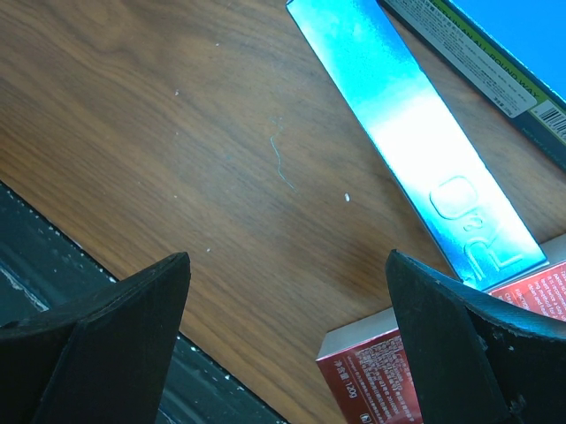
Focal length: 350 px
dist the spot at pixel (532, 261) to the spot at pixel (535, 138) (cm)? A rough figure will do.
8 cm
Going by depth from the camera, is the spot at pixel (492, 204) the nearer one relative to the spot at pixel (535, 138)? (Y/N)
Y
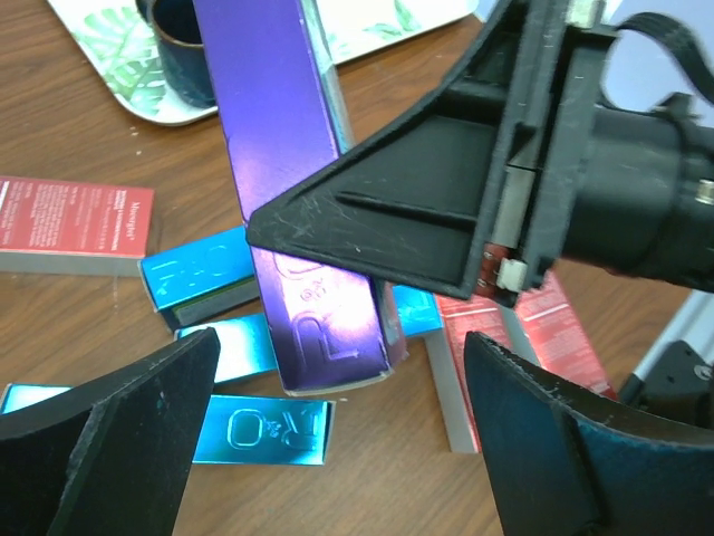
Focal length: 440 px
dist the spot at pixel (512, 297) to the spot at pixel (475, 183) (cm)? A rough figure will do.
4 cm
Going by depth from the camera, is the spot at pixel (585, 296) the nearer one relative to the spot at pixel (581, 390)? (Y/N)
N
